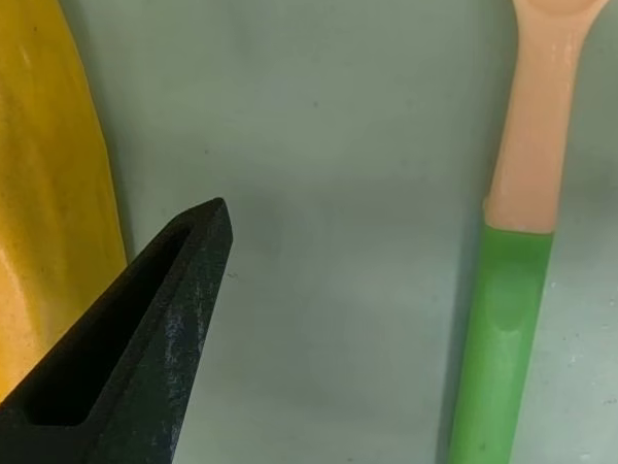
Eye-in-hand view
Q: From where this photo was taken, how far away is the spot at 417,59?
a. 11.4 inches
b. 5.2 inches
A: b
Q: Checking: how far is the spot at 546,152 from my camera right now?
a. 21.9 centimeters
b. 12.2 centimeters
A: b
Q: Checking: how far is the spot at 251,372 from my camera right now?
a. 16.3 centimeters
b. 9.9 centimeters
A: a
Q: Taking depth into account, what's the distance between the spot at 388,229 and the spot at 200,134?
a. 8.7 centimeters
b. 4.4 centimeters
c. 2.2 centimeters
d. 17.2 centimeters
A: b
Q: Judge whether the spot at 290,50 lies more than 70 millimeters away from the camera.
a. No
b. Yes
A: b
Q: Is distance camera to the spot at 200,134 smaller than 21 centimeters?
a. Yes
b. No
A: a
